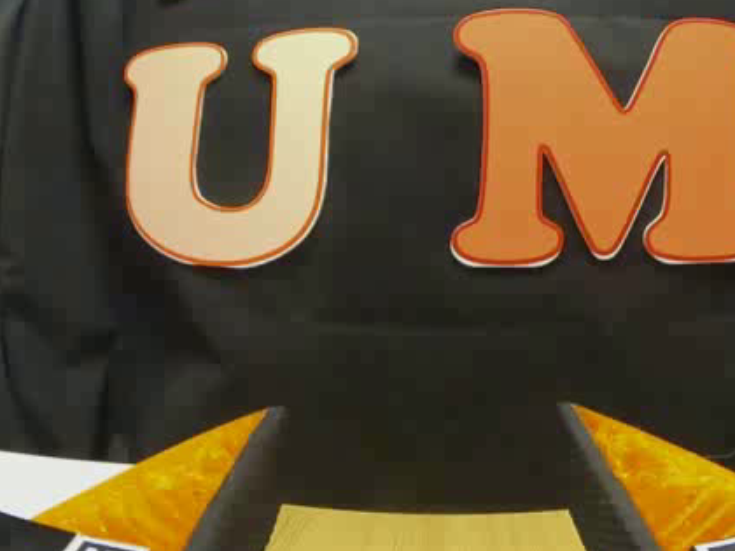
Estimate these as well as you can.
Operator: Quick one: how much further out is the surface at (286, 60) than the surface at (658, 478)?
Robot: ~20.4 inches
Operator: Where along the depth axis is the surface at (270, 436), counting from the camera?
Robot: ~6.0 inches
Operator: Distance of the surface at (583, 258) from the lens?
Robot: ~22.2 inches
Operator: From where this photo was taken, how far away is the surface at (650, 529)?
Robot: ~3.6 inches
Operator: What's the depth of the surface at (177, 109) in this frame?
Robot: ~27.0 inches
